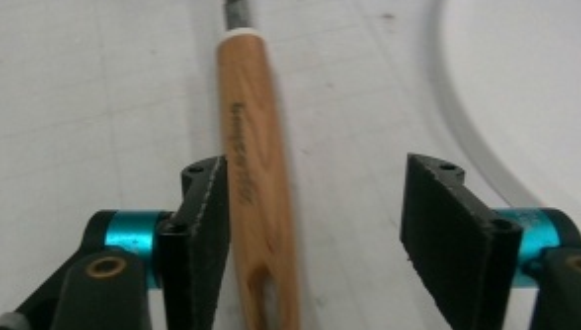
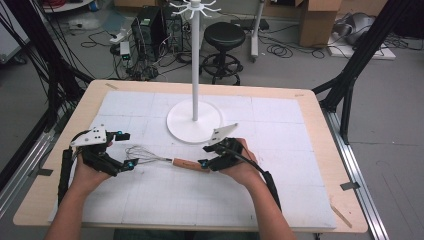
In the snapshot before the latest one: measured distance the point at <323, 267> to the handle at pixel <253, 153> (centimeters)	4.7
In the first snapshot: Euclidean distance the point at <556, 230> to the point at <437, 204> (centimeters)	2.1
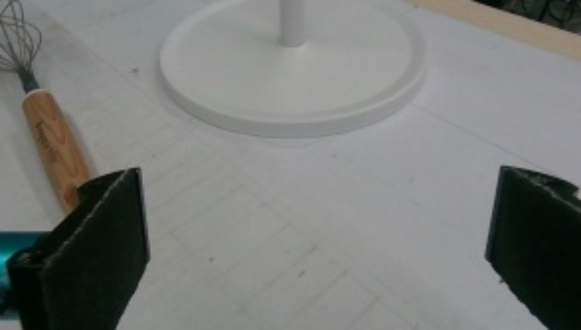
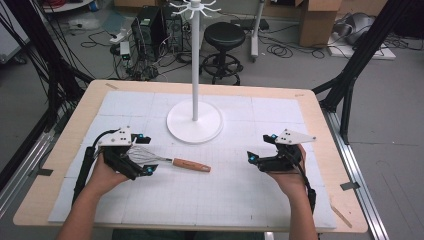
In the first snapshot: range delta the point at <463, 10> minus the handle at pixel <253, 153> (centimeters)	5.4
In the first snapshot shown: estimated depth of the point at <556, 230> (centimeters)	7.9
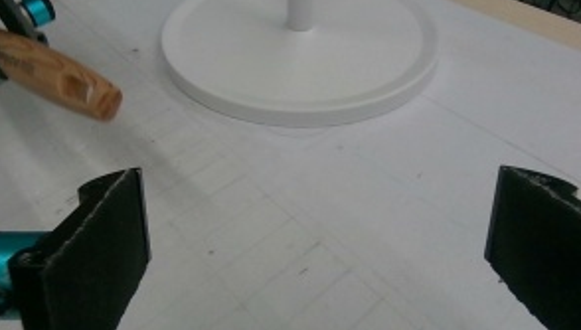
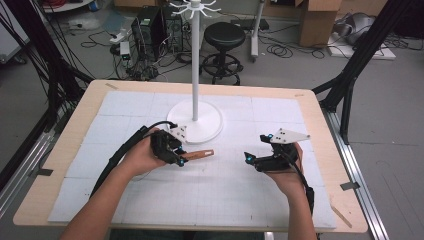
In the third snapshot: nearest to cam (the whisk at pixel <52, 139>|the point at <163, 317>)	point at <163, 317>
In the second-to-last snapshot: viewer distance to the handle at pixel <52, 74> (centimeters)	19.1
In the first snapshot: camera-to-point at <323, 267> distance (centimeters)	14.9
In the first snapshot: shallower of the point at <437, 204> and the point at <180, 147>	point at <437, 204>
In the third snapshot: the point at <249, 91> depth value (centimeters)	29.1
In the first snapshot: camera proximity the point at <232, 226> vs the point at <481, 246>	point at <481, 246>
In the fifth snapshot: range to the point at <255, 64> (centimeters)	29.1
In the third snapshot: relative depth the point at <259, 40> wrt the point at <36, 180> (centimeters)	9.5
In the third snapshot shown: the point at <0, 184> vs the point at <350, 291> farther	point at <0, 184>
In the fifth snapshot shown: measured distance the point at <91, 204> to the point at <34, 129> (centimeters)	22.0
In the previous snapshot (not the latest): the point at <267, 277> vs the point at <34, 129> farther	point at <34, 129>
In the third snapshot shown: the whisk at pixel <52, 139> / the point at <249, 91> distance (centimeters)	12.6
